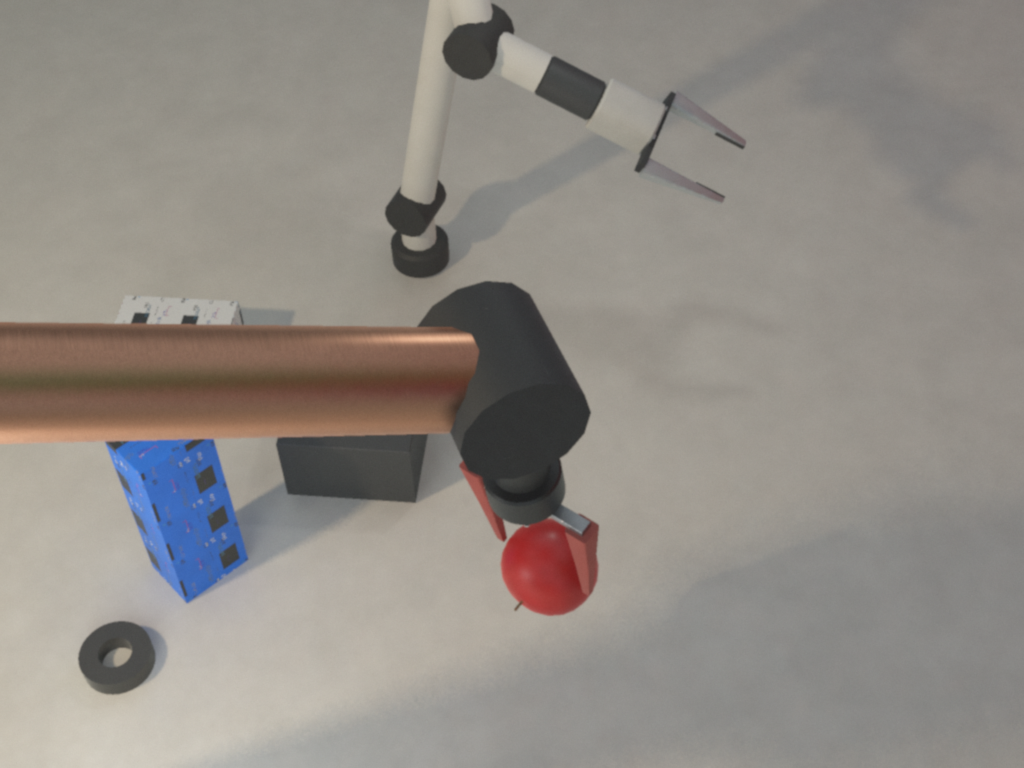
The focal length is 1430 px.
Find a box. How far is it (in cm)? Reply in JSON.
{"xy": [181, 510], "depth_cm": 131.6}
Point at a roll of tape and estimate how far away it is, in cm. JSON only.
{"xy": [124, 672], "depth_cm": 133.5}
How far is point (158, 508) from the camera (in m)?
1.290
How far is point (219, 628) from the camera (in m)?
1.386
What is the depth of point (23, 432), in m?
0.825
